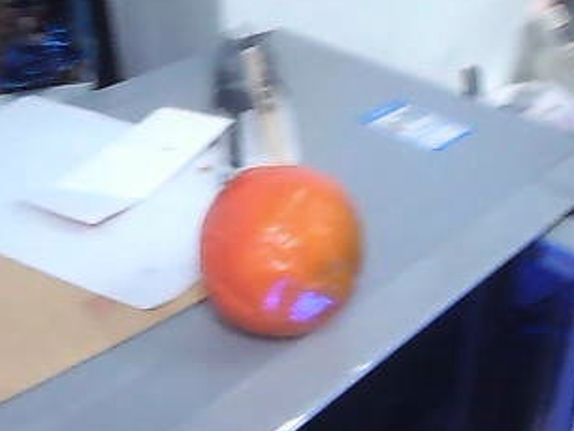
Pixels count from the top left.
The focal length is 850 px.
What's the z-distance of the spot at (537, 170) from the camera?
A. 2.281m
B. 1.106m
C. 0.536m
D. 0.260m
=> C. 0.536m
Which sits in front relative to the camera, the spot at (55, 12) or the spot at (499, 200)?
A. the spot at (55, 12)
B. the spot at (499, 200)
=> B. the spot at (499, 200)
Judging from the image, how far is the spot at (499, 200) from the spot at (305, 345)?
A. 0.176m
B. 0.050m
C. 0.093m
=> A. 0.176m
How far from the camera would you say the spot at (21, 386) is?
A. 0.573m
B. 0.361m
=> B. 0.361m
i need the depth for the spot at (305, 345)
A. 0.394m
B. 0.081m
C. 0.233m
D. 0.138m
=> A. 0.394m
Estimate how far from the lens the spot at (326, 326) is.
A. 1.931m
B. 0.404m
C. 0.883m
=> B. 0.404m
